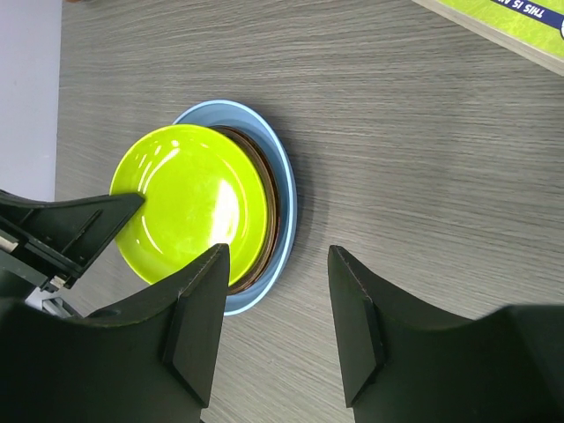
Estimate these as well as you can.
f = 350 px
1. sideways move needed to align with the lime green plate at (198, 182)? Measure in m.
left: 0.075 m
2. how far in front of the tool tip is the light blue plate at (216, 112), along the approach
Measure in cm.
19.4 cm
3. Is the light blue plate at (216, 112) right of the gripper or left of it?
left
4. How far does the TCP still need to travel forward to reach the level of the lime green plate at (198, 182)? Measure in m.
0.140 m
